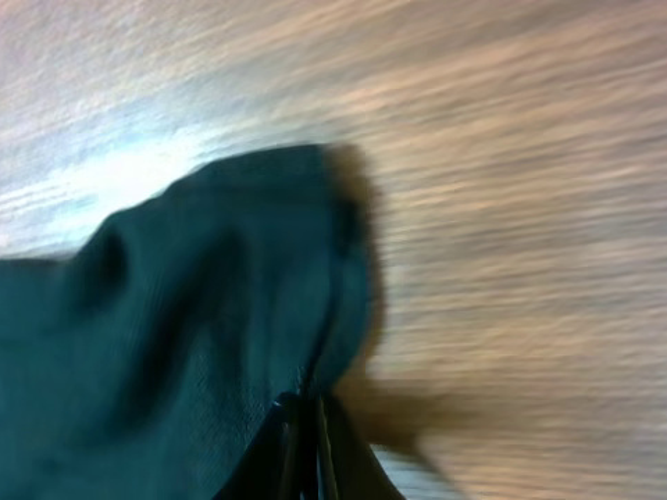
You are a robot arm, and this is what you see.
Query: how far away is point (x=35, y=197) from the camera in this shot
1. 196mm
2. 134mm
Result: 2
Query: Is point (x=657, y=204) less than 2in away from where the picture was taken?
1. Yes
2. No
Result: 2
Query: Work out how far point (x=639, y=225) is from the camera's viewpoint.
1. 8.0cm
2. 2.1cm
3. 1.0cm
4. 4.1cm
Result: 1
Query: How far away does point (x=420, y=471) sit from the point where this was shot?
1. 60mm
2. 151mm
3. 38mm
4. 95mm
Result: 4
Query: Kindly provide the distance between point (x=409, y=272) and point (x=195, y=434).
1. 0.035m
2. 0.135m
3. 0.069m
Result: 3
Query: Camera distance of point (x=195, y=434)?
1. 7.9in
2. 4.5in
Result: 2
